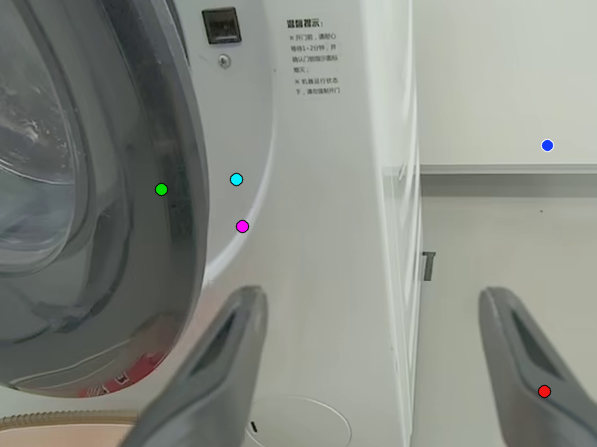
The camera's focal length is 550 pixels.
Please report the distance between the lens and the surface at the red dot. ~7.3cm
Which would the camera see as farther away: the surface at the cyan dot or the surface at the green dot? the surface at the cyan dot
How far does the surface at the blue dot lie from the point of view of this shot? ~91.0cm
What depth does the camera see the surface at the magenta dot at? ~41.2cm
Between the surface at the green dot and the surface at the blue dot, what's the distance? ~82.0cm
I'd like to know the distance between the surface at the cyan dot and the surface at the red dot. ~33.5cm
